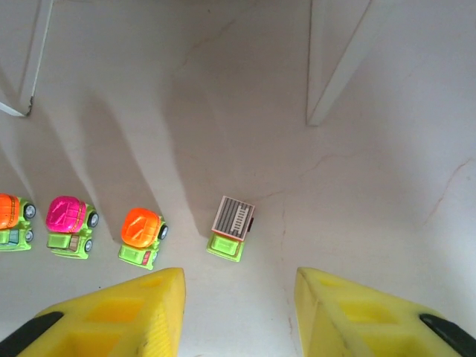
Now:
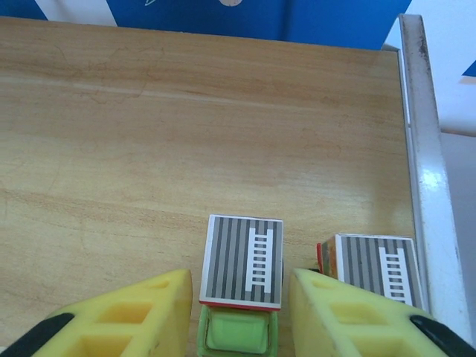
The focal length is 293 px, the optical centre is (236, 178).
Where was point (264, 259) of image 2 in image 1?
moved
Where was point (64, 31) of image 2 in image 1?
out of view
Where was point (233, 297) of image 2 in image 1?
moved
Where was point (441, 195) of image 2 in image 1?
out of view
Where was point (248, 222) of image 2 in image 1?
moved
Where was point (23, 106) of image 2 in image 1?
out of view
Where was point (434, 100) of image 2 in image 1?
out of view
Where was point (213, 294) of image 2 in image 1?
moved
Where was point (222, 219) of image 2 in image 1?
moved
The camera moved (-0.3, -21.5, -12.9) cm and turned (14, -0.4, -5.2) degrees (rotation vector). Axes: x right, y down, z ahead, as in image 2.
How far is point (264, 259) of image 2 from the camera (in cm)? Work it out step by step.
In image 1: it moved, so can't triangulate
Depth ≈ 9.4 cm
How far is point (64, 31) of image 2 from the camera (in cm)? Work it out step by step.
In image 1: out of view, so can't triangulate
Depth ≈ 19.5 cm
